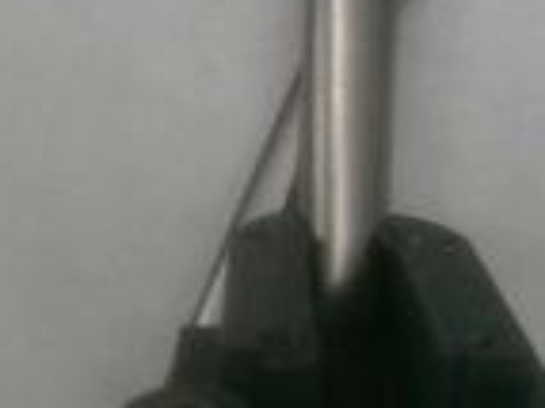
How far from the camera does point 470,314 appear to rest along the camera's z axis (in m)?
0.072

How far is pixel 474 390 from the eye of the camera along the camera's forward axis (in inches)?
2.64

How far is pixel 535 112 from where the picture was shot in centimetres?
11.2

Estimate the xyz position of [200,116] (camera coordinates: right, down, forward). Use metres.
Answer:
(-0.010, -0.012, 0.117)

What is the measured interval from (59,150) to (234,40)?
3.0 cm

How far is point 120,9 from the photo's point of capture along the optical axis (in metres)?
0.119

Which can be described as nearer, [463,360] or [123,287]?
[463,360]

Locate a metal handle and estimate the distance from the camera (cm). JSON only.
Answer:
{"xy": [348, 17], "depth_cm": 9.6}

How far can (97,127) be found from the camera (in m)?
0.118

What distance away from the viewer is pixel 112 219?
117 mm

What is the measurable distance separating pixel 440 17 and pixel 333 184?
0.115 ft

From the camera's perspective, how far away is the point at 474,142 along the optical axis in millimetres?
112

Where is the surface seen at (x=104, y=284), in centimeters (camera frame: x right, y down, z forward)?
(-2.4, 1.1, 11.6)

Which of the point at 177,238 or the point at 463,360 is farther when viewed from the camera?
the point at 177,238

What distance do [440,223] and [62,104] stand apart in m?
0.056

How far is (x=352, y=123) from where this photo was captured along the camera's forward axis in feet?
0.314

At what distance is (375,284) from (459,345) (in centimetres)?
2.1

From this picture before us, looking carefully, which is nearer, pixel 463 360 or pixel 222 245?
pixel 463 360
